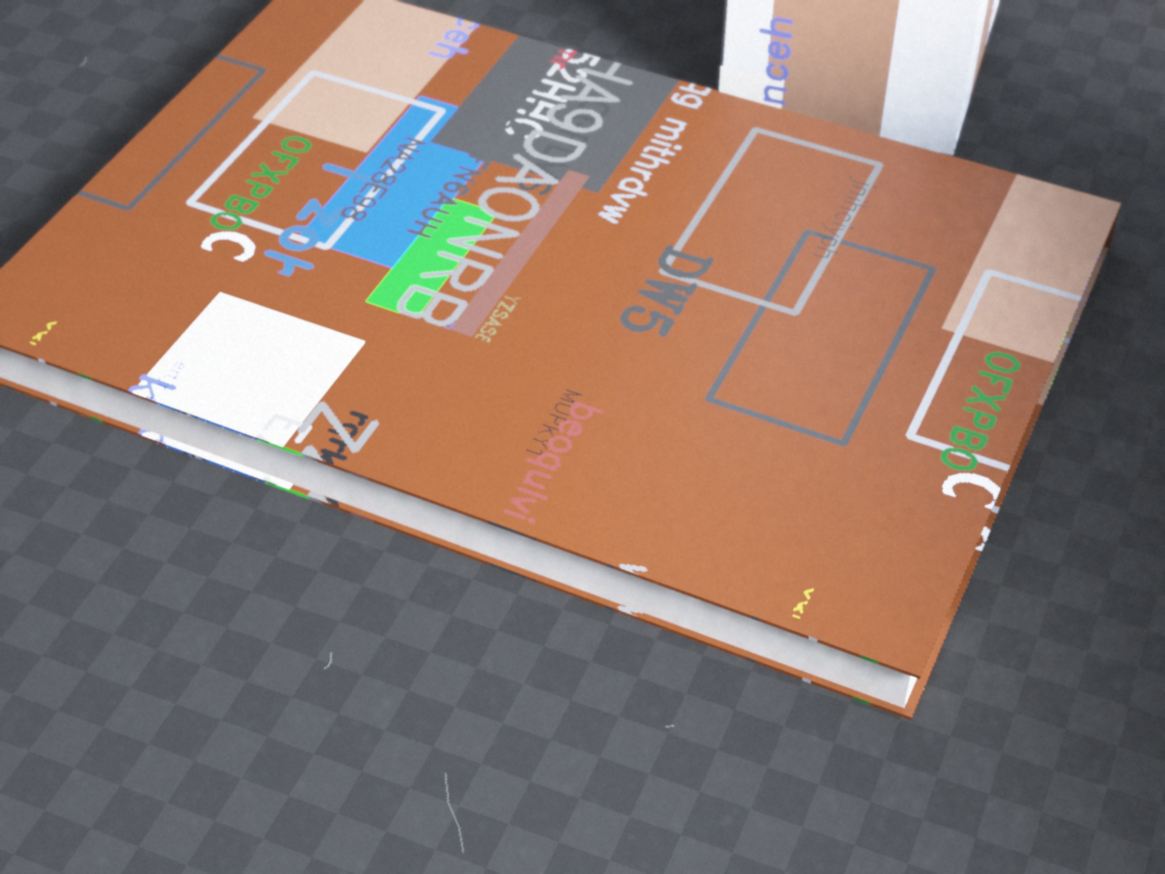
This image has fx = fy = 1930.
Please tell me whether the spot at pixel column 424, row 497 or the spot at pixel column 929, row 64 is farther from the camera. The spot at pixel column 929, row 64.
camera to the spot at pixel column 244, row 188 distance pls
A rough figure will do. Approx. 46 centimetres.
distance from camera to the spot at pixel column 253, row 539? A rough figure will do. Approx. 40 centimetres.
